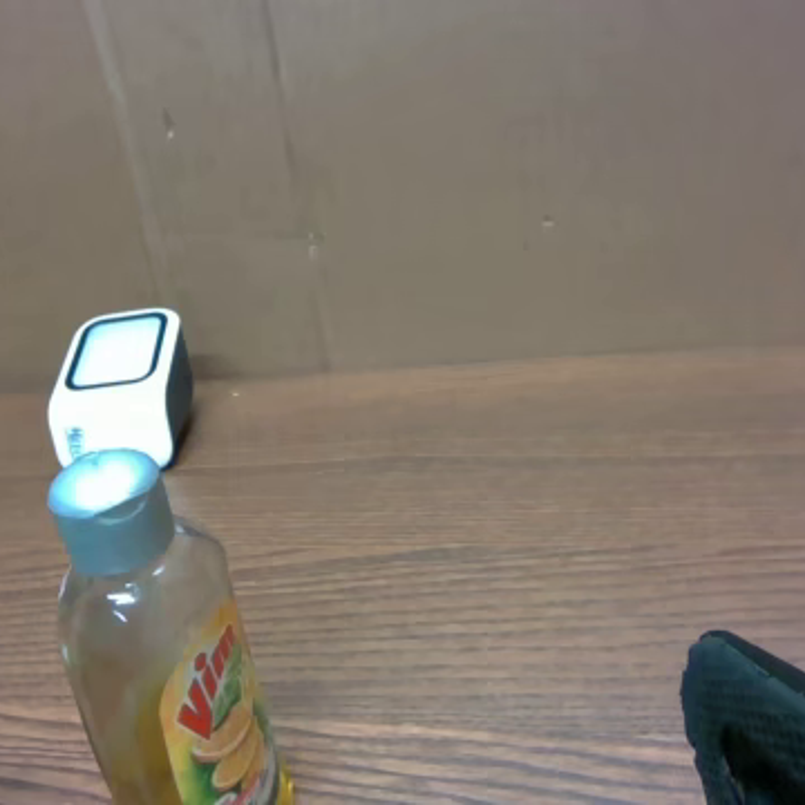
Relative to the hand, does the yellow dish-soap bottle seen at [168, 651] fall on the left or right? Format: JSON
Answer: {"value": "left"}
Compute the distance along the gripper's forward axis from the finger tips to the yellow dish-soap bottle seen at [168, 651]. Give it in cm. Format: JSON
Answer: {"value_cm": 9.1}
